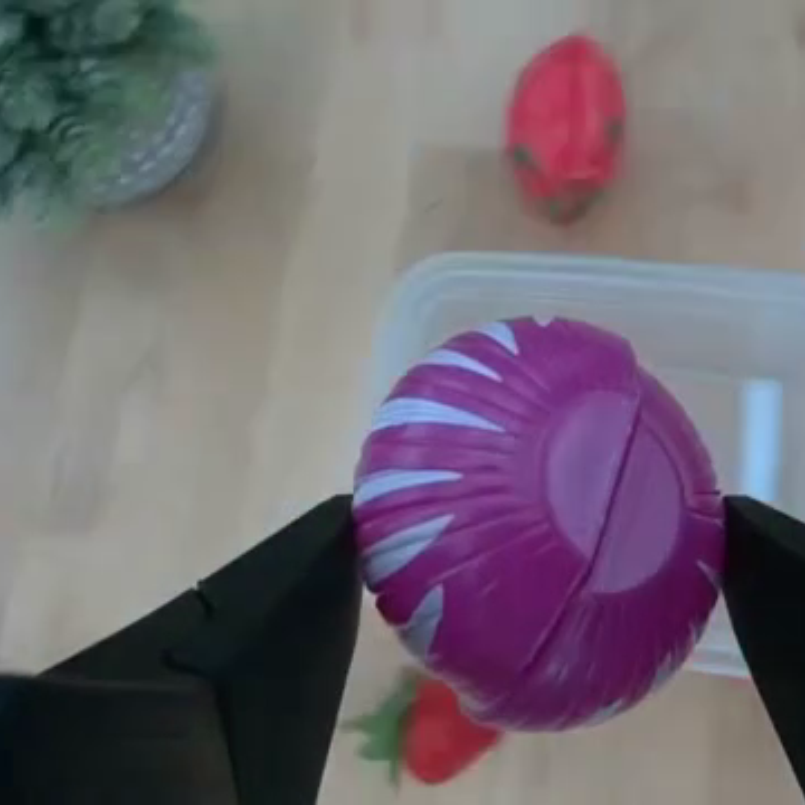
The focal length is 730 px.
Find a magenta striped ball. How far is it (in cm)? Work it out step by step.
Pixel: (540, 502)
Edges: (418, 365), (662, 680)
Size in pixels = sqrt((662 - 418)^2 + (680 - 365)^2) = 398 px
True size: about 5.1 cm
Distance = focal length * true size / size in pixels = 730 * 5.1 / 398 = 9.4 cm
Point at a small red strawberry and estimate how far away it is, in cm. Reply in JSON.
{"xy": [421, 734], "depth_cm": 23.8}
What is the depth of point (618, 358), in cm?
9.8
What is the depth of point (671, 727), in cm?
25.1
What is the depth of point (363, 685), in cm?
26.8
